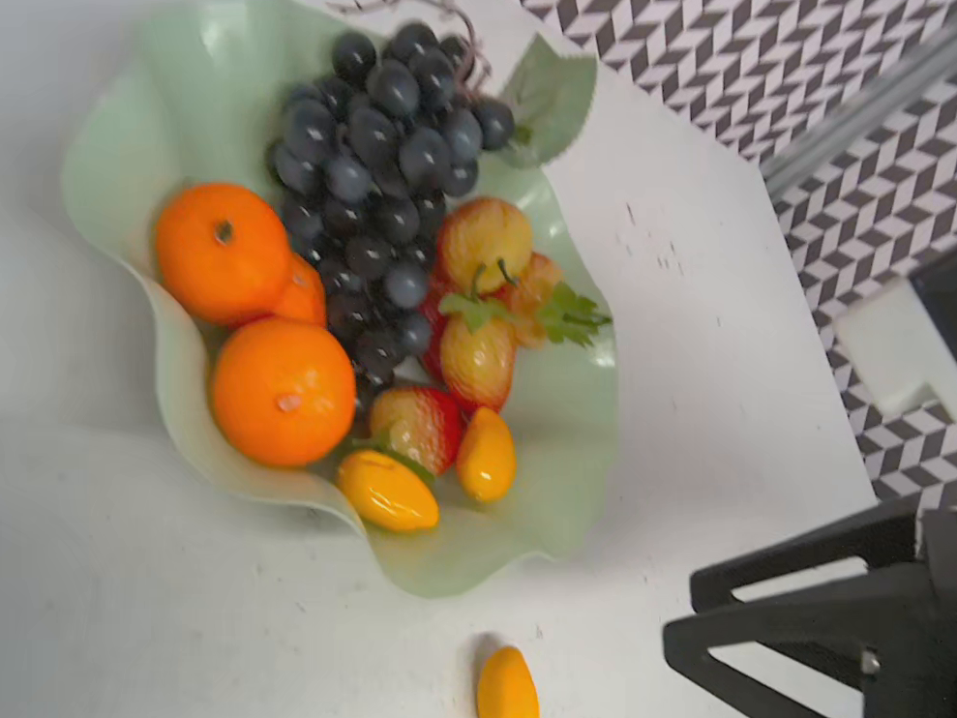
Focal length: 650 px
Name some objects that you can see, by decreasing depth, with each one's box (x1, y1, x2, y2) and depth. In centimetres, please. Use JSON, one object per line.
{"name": "orange fruit", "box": [270, 256, 326, 326], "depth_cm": 23.7}
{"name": "yellow mango", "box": [337, 449, 439, 532], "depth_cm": 22.7}
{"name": "orange fruit", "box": [155, 183, 293, 326], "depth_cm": 20.8}
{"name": "orange fruit", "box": [211, 316, 356, 467], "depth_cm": 19.4}

